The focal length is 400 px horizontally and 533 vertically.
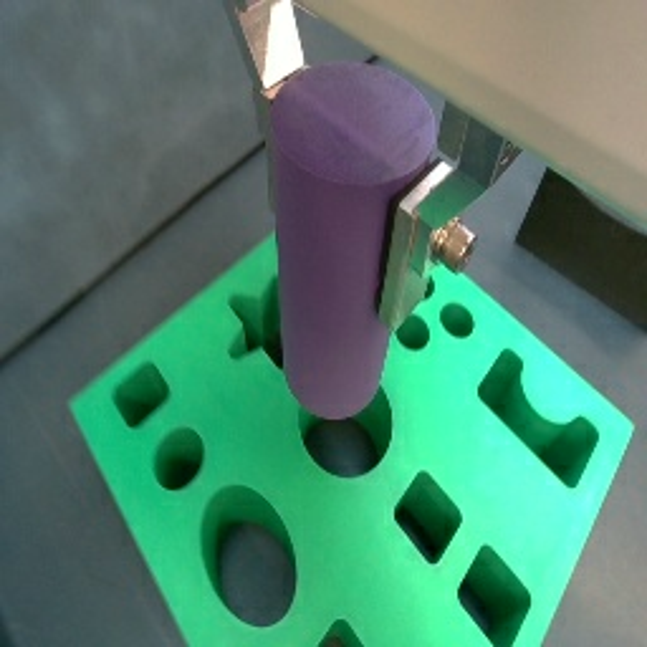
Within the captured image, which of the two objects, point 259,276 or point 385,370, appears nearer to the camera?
point 385,370

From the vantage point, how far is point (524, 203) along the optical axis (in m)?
0.382

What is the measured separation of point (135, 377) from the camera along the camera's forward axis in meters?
0.232

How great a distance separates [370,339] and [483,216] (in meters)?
0.276

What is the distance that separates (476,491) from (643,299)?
0.215 meters

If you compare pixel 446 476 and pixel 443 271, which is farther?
pixel 443 271

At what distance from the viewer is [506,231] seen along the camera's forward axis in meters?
0.363

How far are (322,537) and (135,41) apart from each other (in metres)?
0.327

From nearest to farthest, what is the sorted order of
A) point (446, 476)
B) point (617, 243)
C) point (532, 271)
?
1. point (446, 476)
2. point (617, 243)
3. point (532, 271)

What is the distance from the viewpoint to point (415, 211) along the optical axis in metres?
0.103

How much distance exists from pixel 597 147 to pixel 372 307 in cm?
8.4

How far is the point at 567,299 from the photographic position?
12.91 inches

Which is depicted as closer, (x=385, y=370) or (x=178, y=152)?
(x=385, y=370)

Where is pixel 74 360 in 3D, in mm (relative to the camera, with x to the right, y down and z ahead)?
(-177, 19, 288)

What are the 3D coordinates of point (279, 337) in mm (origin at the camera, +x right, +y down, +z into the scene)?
(-27, 6, 297)

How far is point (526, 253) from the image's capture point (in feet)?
1.148

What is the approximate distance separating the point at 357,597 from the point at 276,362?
0.137m

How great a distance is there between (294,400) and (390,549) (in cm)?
7.7

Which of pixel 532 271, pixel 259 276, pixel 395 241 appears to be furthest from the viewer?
pixel 532 271

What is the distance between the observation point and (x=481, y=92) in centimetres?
6.1

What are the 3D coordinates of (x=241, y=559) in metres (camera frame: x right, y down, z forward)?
(-0.044, 0.102, 0.230)

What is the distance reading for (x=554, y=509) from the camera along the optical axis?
199mm

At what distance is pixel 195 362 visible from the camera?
0.233 metres
